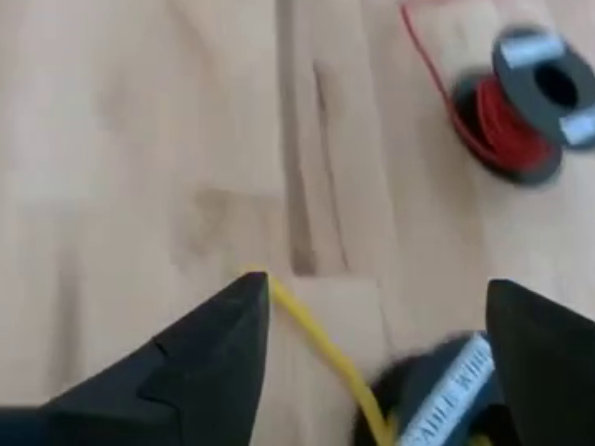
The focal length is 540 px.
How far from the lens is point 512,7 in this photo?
0.30m

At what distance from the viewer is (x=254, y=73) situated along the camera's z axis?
21.6 centimetres

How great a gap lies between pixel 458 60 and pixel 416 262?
11.9cm

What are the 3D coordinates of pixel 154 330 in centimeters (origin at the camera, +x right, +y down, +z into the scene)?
(-4.2, 3.2, 16.4)

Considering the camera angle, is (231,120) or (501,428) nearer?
(501,428)

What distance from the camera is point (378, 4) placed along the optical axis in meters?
0.26

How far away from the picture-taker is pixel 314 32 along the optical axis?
9.35 inches

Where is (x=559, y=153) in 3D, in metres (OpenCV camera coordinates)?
(0.132, -0.035, 0.261)

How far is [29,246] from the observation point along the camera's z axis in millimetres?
162

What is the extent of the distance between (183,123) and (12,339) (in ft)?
0.29

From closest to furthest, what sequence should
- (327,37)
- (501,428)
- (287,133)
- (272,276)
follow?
1. (501,428)
2. (272,276)
3. (287,133)
4. (327,37)

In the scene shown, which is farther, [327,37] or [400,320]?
[327,37]

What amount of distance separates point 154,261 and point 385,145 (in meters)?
0.11

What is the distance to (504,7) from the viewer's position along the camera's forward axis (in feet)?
0.98

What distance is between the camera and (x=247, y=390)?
8.9 cm

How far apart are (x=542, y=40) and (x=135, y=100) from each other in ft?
0.59

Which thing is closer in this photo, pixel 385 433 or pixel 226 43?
pixel 385 433

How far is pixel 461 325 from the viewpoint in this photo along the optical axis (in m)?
0.20

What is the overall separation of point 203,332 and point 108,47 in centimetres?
15.4

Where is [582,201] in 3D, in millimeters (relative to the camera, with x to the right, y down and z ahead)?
(141, -11, 255)

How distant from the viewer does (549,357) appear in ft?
0.26

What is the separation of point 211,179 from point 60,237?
0.05 m

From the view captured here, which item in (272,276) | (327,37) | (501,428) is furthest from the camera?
(327,37)
